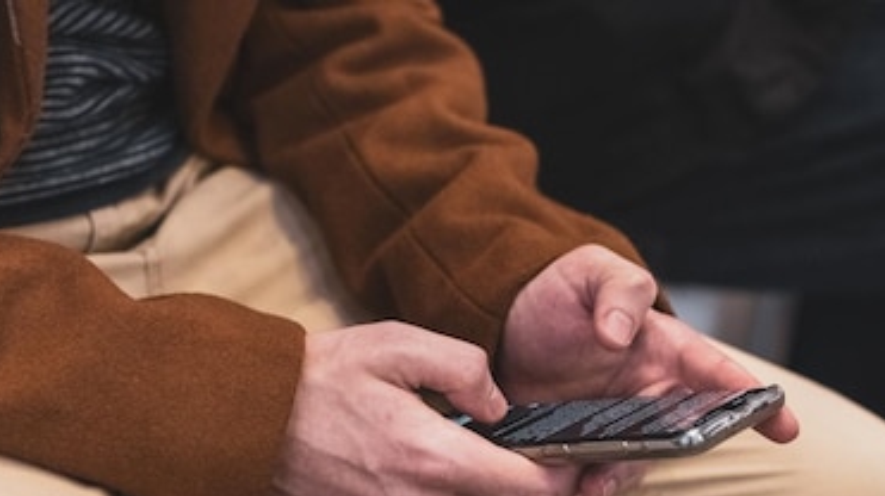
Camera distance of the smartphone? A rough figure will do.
approximately 46 inches
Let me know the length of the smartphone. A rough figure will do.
approximately 6 inches
